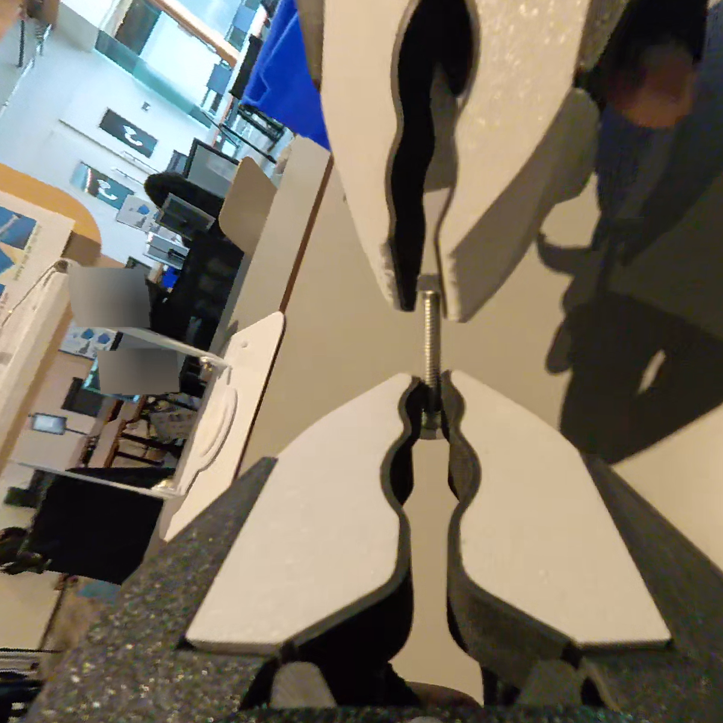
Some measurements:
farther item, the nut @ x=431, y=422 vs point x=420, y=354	Point x=420, y=354
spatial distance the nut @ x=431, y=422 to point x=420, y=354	13.6 cm
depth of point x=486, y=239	11.1 cm
